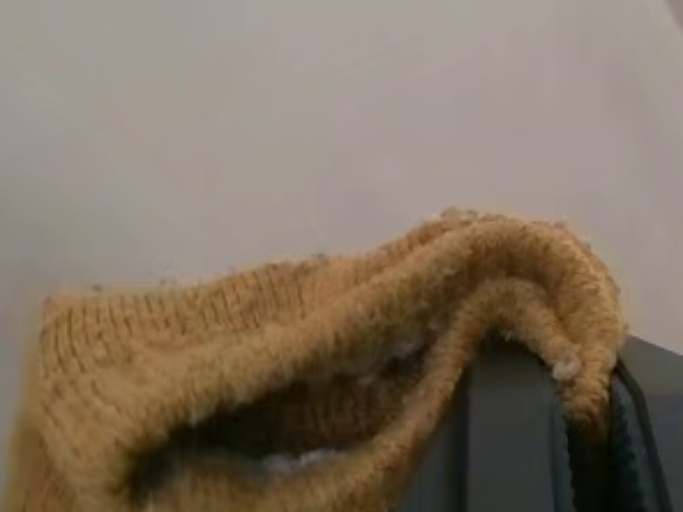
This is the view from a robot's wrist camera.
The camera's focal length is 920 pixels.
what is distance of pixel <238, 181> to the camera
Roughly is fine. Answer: Around 16 centimetres
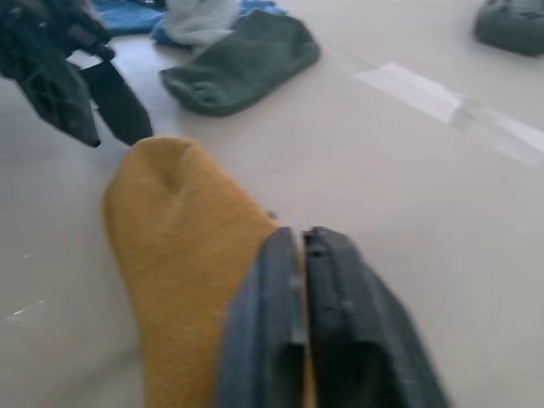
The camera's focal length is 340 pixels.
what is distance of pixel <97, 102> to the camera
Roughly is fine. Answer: Around 21 centimetres
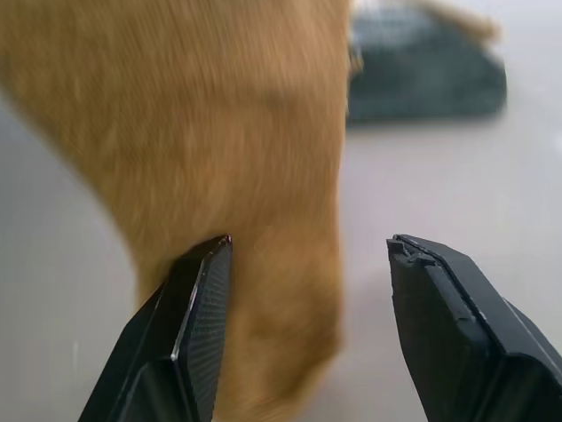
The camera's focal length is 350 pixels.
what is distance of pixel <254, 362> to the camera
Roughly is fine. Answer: Around 10 centimetres
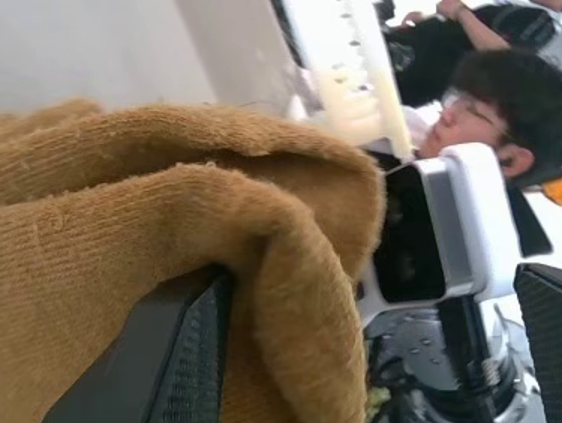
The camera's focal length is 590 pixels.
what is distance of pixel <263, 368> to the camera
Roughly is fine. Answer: Around 10 centimetres
